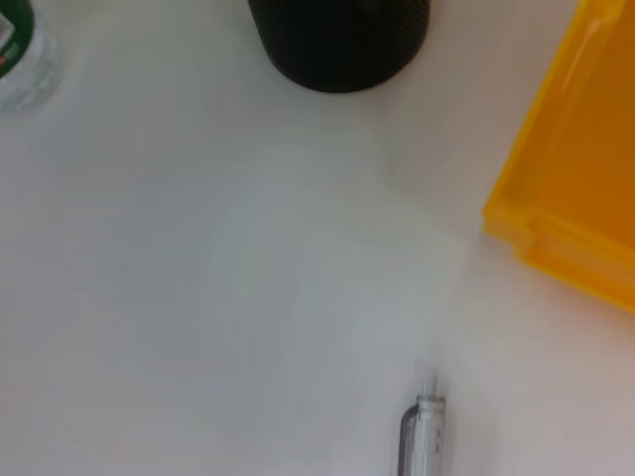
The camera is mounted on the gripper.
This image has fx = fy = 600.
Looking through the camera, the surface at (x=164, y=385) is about 24.8 centimeters away.
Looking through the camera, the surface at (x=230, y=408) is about 24.3 centimeters away.
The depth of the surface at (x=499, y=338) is 23.9 centimeters.
